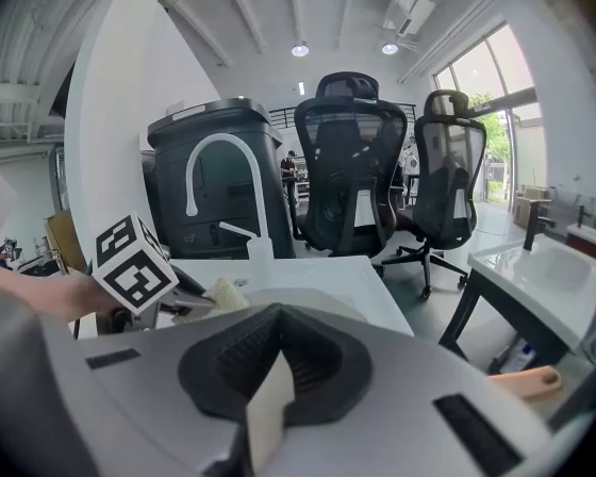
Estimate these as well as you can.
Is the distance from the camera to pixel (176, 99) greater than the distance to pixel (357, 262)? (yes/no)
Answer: Yes.
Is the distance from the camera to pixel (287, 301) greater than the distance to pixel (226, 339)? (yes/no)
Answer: Yes.
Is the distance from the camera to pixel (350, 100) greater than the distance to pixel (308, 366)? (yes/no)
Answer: Yes.
